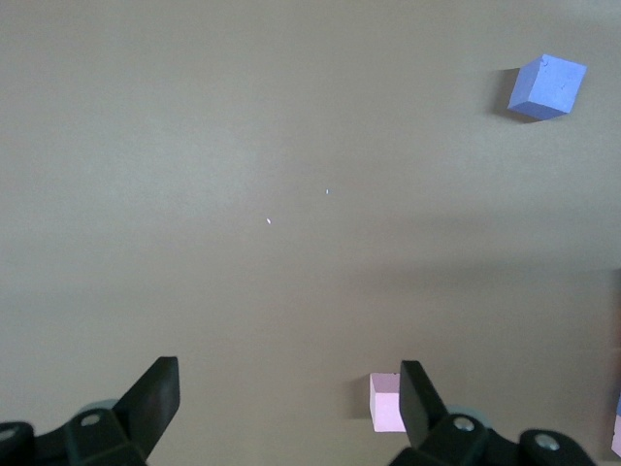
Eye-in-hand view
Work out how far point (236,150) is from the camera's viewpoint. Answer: Approximately 0.571m.
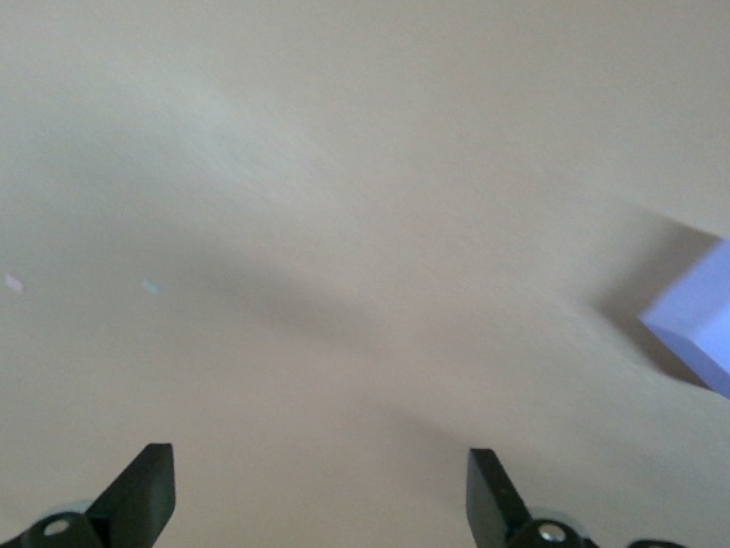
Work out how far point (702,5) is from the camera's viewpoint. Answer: Approximately 0.270m.
